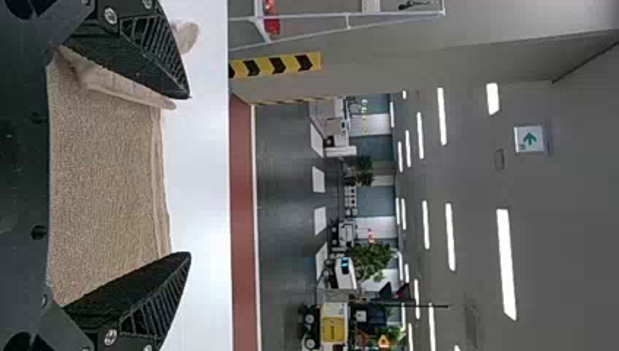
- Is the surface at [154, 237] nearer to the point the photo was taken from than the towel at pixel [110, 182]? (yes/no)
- no
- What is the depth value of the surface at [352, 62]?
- 7.1 ft
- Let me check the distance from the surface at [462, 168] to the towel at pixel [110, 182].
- 18.5 ft
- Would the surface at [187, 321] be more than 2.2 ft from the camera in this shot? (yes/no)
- no
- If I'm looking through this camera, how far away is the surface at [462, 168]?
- 17.3 ft
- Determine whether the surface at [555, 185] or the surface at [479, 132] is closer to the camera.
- the surface at [555, 185]
